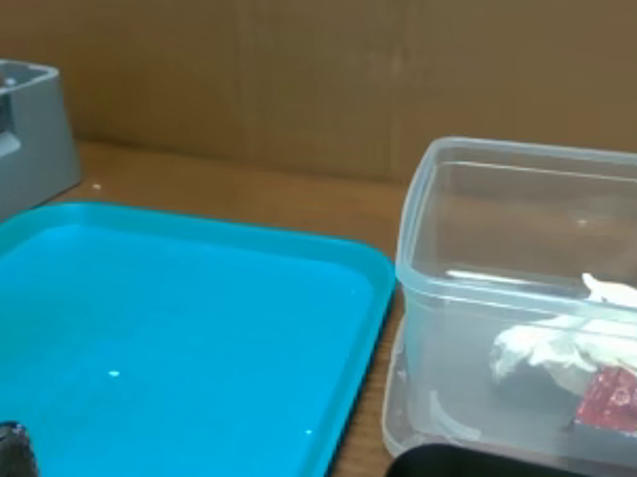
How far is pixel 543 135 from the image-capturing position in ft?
1.895

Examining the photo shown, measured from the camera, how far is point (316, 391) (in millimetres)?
382

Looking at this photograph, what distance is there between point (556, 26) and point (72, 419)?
44.8 centimetres

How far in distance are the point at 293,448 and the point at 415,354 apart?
0.264 feet

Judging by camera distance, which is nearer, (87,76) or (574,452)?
(574,452)

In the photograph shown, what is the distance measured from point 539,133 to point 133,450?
41.6cm

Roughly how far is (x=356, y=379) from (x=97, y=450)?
13.6cm

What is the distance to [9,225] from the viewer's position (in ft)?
1.726

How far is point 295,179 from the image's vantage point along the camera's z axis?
650mm

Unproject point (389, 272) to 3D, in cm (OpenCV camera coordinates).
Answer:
(5.0, 2.3, 47.0)

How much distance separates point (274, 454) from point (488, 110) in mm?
368

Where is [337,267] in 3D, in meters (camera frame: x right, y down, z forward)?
(0.014, 0.021, 0.496)

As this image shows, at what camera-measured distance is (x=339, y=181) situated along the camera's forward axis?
2.135 feet

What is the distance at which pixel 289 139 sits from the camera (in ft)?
2.168

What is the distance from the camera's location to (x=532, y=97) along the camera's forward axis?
566mm

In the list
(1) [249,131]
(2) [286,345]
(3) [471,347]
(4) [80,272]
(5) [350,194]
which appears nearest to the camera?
(3) [471,347]

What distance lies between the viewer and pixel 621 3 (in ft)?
1.672

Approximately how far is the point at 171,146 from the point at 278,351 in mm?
364

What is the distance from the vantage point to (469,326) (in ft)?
0.970

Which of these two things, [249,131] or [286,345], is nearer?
[286,345]

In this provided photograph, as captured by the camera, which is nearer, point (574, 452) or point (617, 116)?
point (574, 452)

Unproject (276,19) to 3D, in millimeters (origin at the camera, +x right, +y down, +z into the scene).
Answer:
(-37, -197, 609)

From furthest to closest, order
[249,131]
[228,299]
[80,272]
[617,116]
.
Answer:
[249,131], [617,116], [80,272], [228,299]
